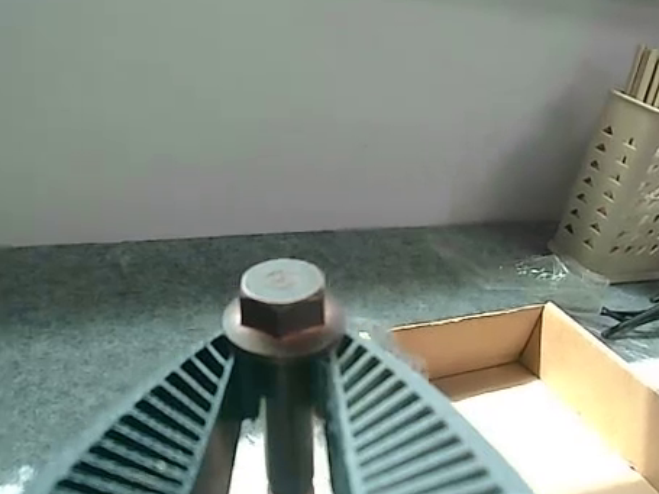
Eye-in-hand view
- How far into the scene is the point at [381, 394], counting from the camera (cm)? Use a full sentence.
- In this image, the depth of the point at [381, 394] is roughly 10.2 centimeters.
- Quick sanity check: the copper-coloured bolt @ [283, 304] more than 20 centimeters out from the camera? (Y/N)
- N
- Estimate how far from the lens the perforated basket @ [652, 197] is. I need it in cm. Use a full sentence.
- From the lens, the perforated basket @ [652, 197] is about 53.6 centimeters away.
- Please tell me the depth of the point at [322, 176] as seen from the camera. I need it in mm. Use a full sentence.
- Seen from the camera, the point at [322, 176] lies at a depth of 537 millimeters.
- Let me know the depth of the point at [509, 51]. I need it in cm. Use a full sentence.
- The distance between the lens and the point at [509, 51] is 55.0 centimeters.
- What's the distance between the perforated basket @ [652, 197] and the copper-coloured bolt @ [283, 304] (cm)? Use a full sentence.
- A straight line from the perforated basket @ [652, 197] to the copper-coloured bolt @ [283, 304] would be 49.9 centimeters long.
